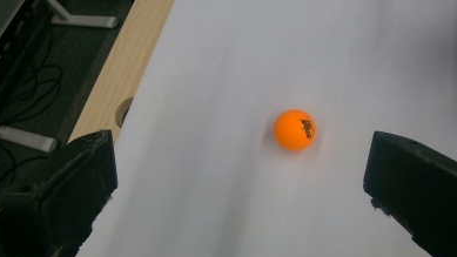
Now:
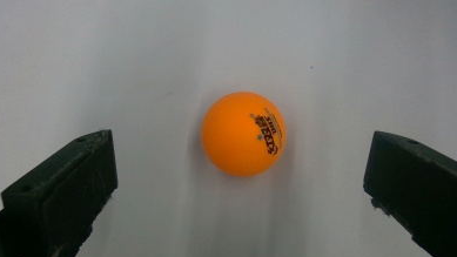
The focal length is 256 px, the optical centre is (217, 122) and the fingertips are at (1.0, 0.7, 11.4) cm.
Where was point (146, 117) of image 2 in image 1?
[239, 121]
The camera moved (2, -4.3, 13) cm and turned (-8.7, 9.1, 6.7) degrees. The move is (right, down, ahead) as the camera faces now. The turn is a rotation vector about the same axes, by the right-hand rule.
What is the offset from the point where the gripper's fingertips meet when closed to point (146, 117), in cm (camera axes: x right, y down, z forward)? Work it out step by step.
Same point in image 1: (239, 121)
Lens distortion: small
Corrected for the turn = (239, 121) rotated by (8.7, -9.1, -6.7) degrees = (196, 82)
Parallax in x = 196 - 146 = 50 px
Pixels from centre = 196 - 217 = -21 px
Depth = (focal length * move right - pixels from centre * move ahead) / parallax = (256 * 2 - (-21) * 13) / 50 = (512 - (-273)) / 50 = 785 / 50 = 15.7 cm
Right of the camera = (x - centre x) * depth / focal length = (146 - 217) * 15.7 / 256 = -4.4 cm
Down from the camera = (y - centre y) * depth / focal length = (117 - 122) * 15.7 / 256 = -0.3 cm
From the fingertips = (right, down, depth) - fingertips = (-4.4, -0.3, 15.7) - (1.0, 0.7, 11.4) = (-5.4, -1.0, 4.3) cm
Between the fingers? no
